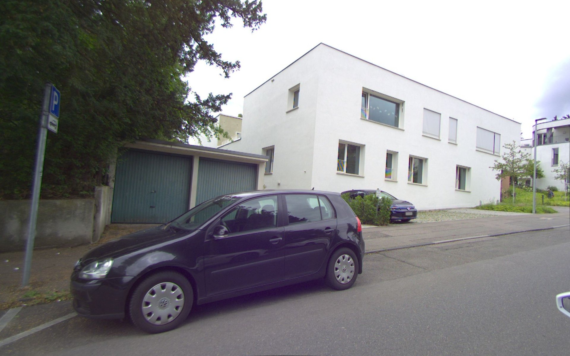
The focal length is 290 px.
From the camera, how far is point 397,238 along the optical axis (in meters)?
8.42

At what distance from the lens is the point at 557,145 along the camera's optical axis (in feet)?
141

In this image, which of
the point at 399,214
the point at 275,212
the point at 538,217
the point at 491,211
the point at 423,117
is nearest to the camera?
the point at 275,212

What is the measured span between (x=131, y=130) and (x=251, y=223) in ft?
18.6

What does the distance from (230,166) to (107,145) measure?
4641 mm

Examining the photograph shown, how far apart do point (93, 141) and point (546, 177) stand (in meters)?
57.2

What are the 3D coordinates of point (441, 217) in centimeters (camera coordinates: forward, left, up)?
(1373, -725, -171)

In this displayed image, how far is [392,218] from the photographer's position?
13.6 m

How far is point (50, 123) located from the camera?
4.67 m

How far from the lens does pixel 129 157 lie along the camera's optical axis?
375 inches

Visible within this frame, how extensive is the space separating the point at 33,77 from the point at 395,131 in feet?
60.6

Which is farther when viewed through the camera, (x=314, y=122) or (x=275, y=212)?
(x=314, y=122)

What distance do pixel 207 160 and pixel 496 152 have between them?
2627 cm

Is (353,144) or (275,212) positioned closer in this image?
(275,212)

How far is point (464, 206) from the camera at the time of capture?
2161 centimetres

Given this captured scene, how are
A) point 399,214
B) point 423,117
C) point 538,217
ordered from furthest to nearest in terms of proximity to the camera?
point 423,117 > point 538,217 > point 399,214

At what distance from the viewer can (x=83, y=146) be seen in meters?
7.40

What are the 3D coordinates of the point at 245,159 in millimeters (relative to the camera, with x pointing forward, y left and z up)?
(11362, 1597, 782)

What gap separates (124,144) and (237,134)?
748 inches

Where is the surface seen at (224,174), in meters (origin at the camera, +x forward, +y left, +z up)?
(11.13, 2.38, 0.20)

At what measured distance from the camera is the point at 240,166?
11.5 metres

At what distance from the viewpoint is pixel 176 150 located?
397 inches
